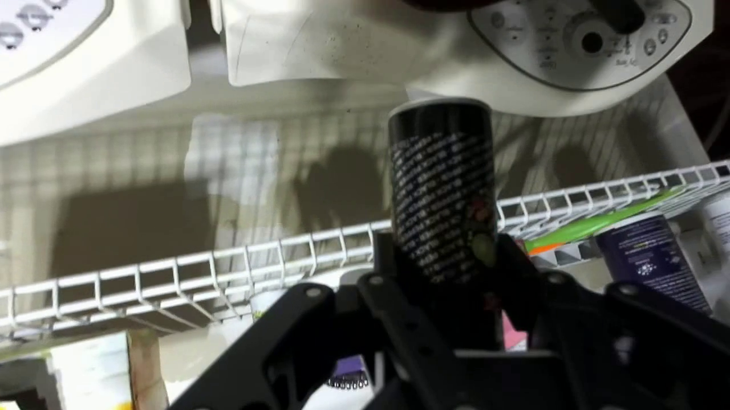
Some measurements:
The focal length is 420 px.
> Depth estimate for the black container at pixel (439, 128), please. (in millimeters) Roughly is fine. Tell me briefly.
147 millimeters.
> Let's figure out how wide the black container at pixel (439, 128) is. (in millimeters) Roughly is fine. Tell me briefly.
Roughly 36 millimeters.
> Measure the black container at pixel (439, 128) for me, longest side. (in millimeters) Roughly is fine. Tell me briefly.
Roughly 65 millimeters at its longest.
